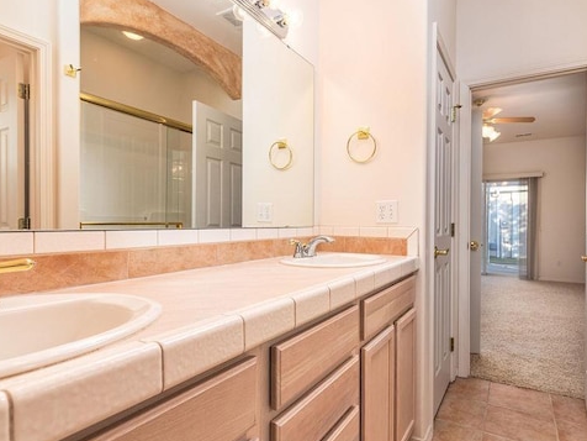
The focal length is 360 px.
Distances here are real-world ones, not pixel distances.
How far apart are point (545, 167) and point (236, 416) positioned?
281 inches

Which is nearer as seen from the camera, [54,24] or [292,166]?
[54,24]

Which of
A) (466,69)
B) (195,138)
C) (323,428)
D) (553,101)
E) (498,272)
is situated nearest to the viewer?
(323,428)

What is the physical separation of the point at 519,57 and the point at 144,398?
9.05ft

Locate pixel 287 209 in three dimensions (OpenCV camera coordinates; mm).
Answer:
(-21, -54, 1804)

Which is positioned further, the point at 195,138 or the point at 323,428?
the point at 195,138

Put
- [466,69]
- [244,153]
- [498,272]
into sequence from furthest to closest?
[498,272] > [466,69] > [244,153]

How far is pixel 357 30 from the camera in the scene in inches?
73.7

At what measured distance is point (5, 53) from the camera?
0.86m

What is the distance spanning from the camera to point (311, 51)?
1.96 m

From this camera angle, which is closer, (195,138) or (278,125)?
(195,138)

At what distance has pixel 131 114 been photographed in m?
1.13

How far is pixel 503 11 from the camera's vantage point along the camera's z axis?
2.30m

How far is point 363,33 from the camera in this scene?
185 centimetres

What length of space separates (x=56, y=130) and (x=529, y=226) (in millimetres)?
7234

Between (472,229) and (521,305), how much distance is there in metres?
2.38

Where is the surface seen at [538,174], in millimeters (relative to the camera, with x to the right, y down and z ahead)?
(4332, -805, 5951)

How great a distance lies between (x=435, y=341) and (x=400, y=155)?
103 centimetres

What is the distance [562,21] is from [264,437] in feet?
9.13

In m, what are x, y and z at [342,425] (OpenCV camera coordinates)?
(0.13, 0.55, 0.92)

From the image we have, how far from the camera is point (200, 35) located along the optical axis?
4.57 feet

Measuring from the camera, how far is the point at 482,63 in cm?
236

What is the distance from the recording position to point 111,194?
1074 millimetres
